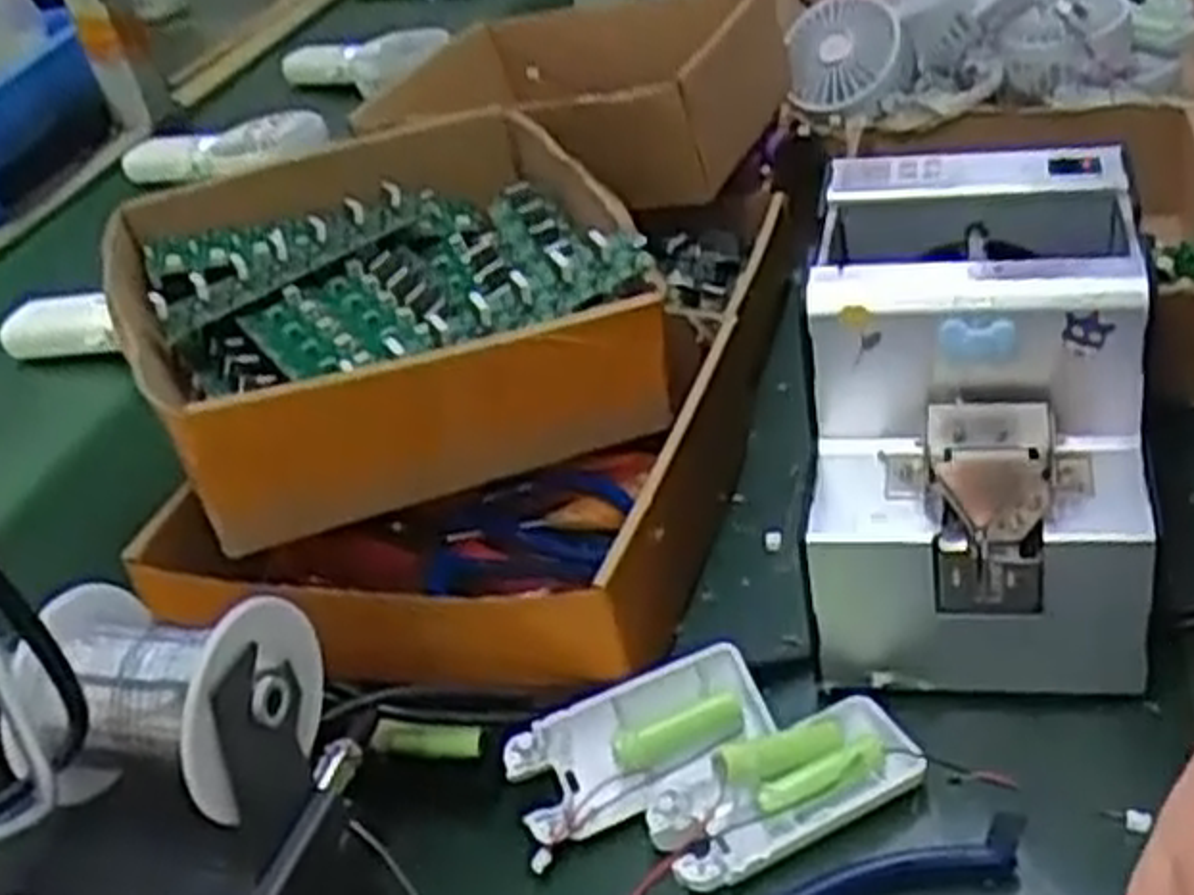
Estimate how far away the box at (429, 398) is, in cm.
60.9
